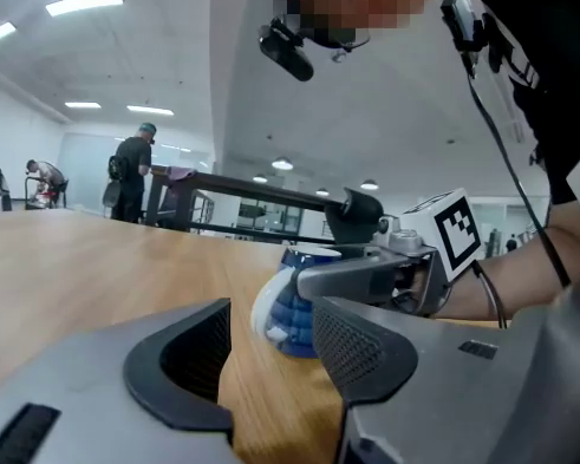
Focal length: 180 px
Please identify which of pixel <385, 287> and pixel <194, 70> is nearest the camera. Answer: pixel <385, 287>
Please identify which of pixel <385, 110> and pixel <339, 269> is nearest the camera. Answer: pixel <339, 269>
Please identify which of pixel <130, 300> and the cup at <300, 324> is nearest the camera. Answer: the cup at <300, 324>
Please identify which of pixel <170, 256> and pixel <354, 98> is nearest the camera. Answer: pixel <170, 256>
